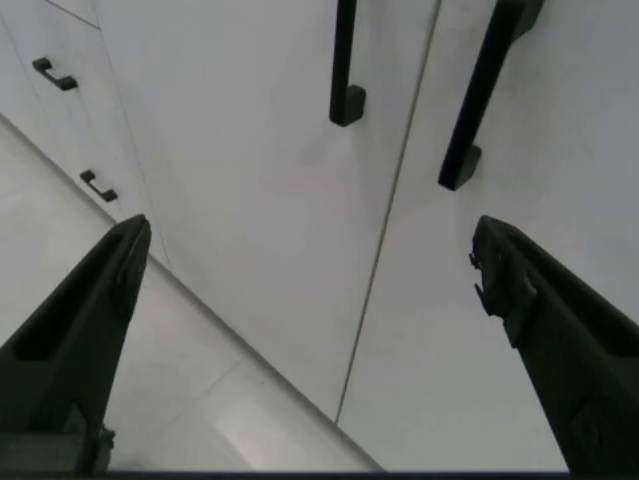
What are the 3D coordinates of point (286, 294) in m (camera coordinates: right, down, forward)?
(-0.039, 0.062, 0.498)

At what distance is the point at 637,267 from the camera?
205mm

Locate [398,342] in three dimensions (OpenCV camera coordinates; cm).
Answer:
(6.7, 8.8, 38.1)

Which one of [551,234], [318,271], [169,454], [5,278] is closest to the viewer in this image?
[551,234]

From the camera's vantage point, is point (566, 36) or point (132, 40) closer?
point (566, 36)

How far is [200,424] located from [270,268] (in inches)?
13.79

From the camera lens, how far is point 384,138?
269 mm

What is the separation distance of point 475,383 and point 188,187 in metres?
0.393

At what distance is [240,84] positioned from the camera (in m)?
0.344

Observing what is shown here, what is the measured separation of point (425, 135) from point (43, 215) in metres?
1.022

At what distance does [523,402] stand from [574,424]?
257mm

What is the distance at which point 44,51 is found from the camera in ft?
2.120

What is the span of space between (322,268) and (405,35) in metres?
0.232

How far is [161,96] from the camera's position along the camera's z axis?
1.512ft

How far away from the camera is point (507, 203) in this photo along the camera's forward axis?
0.234m

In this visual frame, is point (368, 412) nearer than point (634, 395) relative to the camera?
No

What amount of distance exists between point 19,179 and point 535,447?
48.13 inches

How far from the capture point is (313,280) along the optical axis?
0.436 meters

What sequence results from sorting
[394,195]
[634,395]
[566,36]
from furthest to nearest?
1. [394,195]
2. [566,36]
3. [634,395]

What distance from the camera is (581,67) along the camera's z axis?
177mm

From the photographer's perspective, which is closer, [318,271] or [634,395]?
[634,395]

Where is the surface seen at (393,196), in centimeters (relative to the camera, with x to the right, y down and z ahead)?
(4.8, -2.8, 29.3)

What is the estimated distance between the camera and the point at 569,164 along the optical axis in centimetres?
20.1
